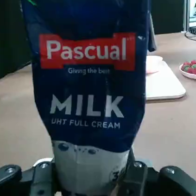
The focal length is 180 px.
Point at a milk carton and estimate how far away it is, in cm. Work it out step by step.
Pixel: (91, 90)
Edges: (33, 87), (145, 79)
Apparent span = √((145 − 33)² + (87 − 79)²) = 112 px
Physical span ≈ 5.4 cm
Depth = focal length × physical span ÷ apparent span = 180 × 5.4 ÷ 112 = 8.7 cm
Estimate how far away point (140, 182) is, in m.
0.089
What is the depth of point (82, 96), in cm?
8.7
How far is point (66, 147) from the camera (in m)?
0.092
